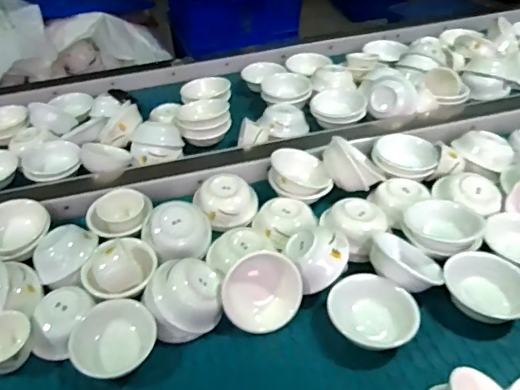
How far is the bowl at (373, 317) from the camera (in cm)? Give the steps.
Edge pixels: (326, 311), (419, 311)
True span ≈ 12.7 cm
Apparent span = 419 - 326 = 93 px
Focal length ≈ 470 px
Depth = focal length × true span / apparent span = 470 × 12.7 / 93 = 64.2 cm
